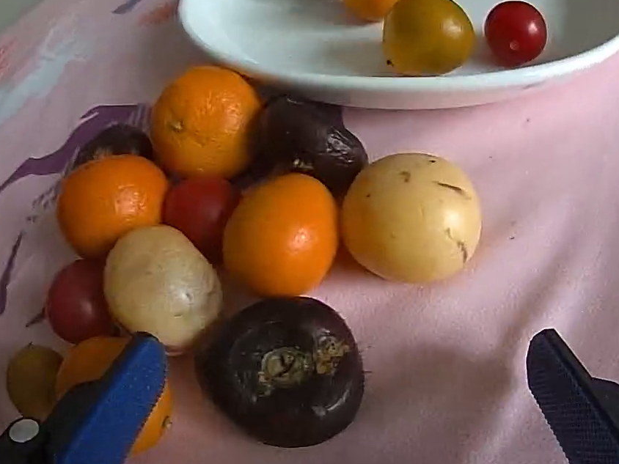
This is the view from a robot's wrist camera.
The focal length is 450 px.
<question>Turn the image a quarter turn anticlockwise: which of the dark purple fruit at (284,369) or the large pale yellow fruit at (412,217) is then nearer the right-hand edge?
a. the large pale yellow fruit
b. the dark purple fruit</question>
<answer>b.</answer>
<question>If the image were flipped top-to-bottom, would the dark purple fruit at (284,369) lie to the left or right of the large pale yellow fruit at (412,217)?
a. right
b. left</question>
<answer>b.</answer>
